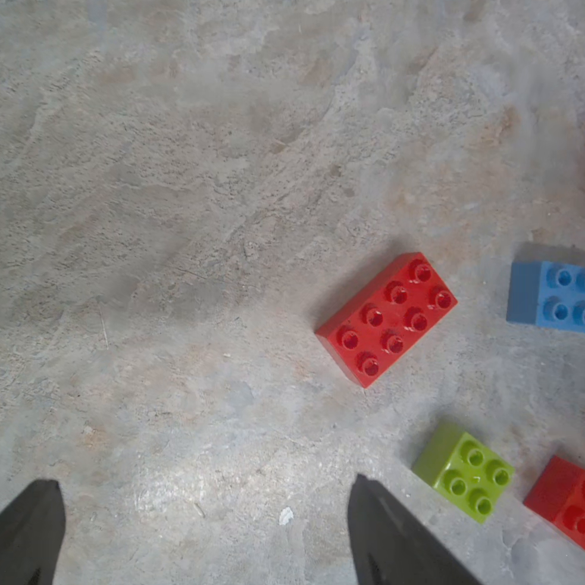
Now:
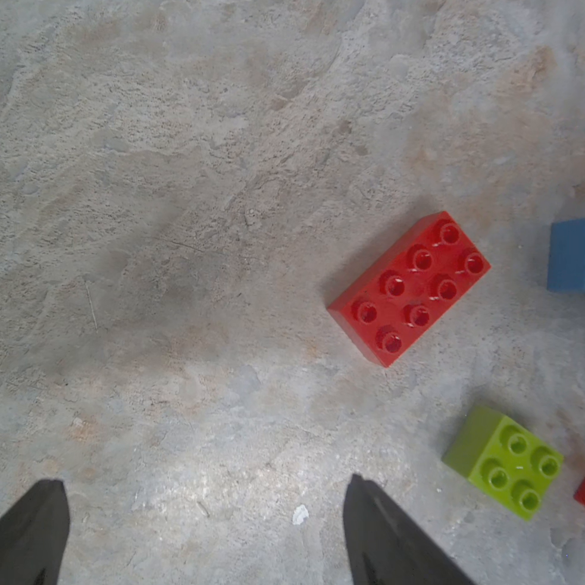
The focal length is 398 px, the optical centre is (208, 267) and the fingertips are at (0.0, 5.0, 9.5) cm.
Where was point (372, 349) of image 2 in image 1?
[353, 371]
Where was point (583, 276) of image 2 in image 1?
[536, 312]
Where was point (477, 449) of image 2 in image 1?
[441, 461]
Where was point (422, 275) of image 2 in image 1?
[398, 308]
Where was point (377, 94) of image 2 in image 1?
[364, 142]
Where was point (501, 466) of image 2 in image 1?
[461, 476]
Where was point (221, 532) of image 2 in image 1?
[215, 531]
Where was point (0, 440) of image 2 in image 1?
[17, 445]
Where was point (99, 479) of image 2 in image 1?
[106, 482]
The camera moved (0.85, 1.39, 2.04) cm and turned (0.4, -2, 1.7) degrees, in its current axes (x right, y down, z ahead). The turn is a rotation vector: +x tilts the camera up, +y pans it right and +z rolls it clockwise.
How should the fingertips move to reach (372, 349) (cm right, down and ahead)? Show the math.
Match in image 1: (353, 371)
Lens distortion: small, but non-square pixels can throw off triangulation
Depth by eye ≈ 17.2 cm
Right of the camera ≈ 7.1 cm
Down from the camera ≈ 3.3 cm
Offset = (right, down, depth) - fingertips = (7.1, 3.3, 17.2) - (0.0, 5.0, 9.5) = (7.1, -1.7, 7.7) cm
Between the fingers? no
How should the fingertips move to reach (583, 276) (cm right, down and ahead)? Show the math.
Match in image 1: (536, 312)
Lens distortion: small, but non-square pixels can throw off triangulation
Depth by eye ≈ 17.5 cm
Right of the camera = (x - centre x) * depth / focal length = (583 - 208) * 17.5 / 398 = 16.5 cm
Down from the camera = (y - centre y) * depth / focal length = (276 - 267) * 17.5 / 398 = 0.4 cm
Offset = (right, down, depth) - fingertips = (16.5, 0.4, 17.5) - (0.0, 5.0, 9.5) = (16.5, -4.6, 8.0) cm
Between the fingers? no
